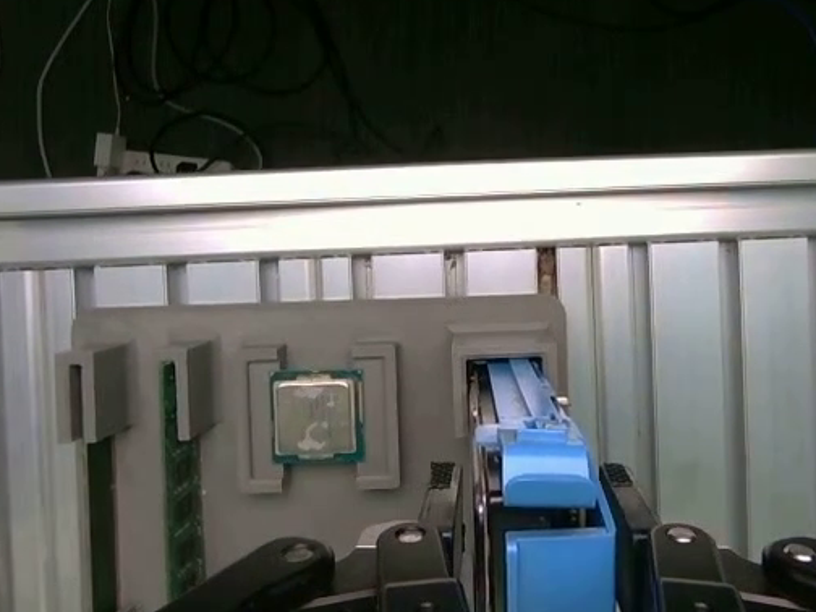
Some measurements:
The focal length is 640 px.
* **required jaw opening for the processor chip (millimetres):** 35
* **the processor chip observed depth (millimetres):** 257
